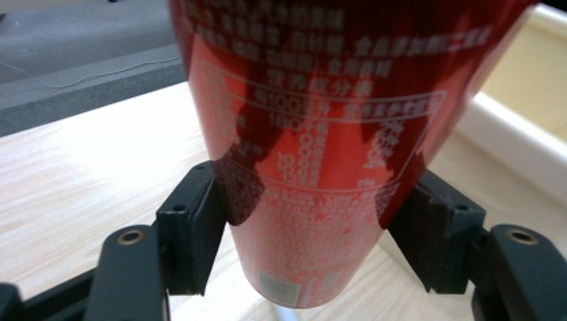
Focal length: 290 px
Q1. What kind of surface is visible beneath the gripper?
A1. The surface is a pale, light-coloured tabletop with a wood-like appearance.

Q2. Of the can near (321, 154) and the spot at (546, 233), which is a longer way from the camera? Format: JSON
A2. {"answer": "spot at (546, 233)"}

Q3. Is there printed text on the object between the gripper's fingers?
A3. Yes, there is.

Q4. Quick sanity check: the spot at (432, 296) more than 40 cm out from the camera? Format: JSON
A4. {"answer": false}

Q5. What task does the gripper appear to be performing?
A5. The gripper appears to be grasping an item in order to pick it up or move it.

Q6. Do you think the spot at (348, 159) or the spot at (133, 163) is closer to the camera? Format: JSON
A6. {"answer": "spot at (348, 159)"}

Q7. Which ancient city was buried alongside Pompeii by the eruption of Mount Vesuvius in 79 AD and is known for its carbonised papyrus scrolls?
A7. Herculaneum.

